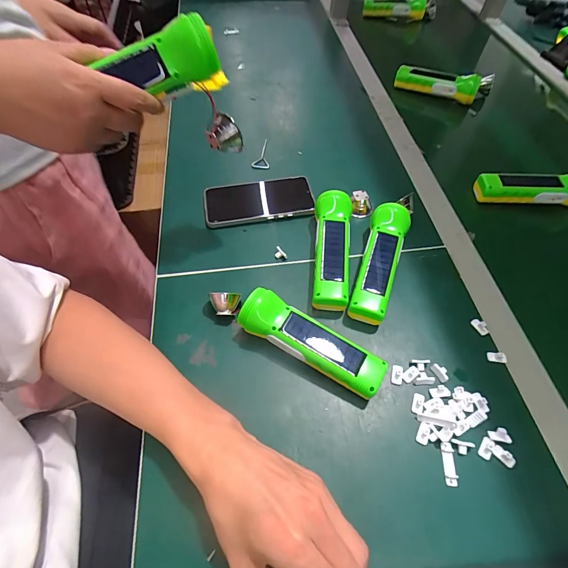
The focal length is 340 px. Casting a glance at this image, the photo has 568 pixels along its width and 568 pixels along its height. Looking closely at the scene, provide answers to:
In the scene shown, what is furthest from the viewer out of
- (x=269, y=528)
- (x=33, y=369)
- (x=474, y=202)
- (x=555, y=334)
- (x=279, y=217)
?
(x=555, y=334)

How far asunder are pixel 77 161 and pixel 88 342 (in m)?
0.235

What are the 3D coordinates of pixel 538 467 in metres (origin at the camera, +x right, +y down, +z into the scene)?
(0.242, 0.175, 0.317)

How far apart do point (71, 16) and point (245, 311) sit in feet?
1.497

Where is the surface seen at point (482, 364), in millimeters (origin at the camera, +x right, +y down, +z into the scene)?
(226, 91, 380)

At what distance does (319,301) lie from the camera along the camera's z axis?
1.294ft

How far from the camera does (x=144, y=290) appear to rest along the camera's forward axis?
0.536 m

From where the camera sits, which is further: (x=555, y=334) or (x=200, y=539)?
(x=555, y=334)

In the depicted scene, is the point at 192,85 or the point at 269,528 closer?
the point at 269,528

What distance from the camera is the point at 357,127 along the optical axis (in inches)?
28.96

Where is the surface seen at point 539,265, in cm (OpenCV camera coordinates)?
(47.4, -3.4, 61.8)

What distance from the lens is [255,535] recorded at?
0.230m

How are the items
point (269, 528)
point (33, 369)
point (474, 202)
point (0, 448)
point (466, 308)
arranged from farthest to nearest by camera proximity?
point (474, 202) → point (466, 308) → point (33, 369) → point (0, 448) → point (269, 528)

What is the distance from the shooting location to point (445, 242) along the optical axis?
47.7 cm

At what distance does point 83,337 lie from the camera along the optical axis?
0.318 meters

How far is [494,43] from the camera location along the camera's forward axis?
104.6cm

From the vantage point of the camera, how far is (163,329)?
396mm

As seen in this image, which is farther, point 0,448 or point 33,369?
point 33,369

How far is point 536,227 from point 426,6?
2.492ft

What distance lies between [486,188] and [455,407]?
34.4cm

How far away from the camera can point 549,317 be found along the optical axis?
67.6 cm

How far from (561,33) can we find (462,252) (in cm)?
85.1

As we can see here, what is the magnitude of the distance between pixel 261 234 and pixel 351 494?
329 mm
